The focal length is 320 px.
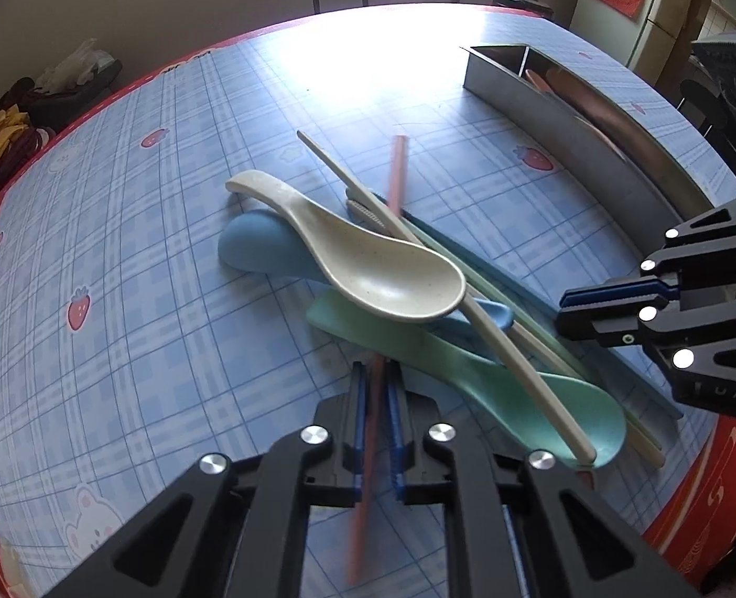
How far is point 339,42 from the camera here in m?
0.281

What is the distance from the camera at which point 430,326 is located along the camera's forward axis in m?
0.133

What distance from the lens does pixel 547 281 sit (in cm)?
15.1

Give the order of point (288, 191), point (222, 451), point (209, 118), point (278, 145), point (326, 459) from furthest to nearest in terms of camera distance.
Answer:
point (209, 118) → point (278, 145) → point (288, 191) → point (222, 451) → point (326, 459)

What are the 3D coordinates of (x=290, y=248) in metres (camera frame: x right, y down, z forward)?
(-0.034, -0.022, 0.137)

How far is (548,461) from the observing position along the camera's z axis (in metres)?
0.063

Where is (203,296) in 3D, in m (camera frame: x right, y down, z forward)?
(-0.083, -0.001, 0.148)

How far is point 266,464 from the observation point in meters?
0.066

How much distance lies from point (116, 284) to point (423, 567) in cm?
21.8

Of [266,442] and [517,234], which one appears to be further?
[517,234]

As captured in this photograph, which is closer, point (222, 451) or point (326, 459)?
point (326, 459)

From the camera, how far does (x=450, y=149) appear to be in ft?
0.632

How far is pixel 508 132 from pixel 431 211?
0.368 feet

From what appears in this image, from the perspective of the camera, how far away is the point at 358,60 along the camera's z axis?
25.5 centimetres

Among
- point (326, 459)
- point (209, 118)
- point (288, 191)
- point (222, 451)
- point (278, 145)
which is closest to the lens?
point (326, 459)

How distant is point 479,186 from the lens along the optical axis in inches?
7.02

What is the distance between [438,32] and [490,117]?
0.727 ft

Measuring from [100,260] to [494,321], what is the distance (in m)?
0.235

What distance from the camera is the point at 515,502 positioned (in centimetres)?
6.3

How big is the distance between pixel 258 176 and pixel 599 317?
17.8cm

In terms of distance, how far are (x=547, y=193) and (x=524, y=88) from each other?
0.274 ft

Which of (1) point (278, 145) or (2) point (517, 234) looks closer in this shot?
(2) point (517, 234)

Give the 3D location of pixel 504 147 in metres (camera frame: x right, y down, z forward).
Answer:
(0.096, -0.107, 0.196)
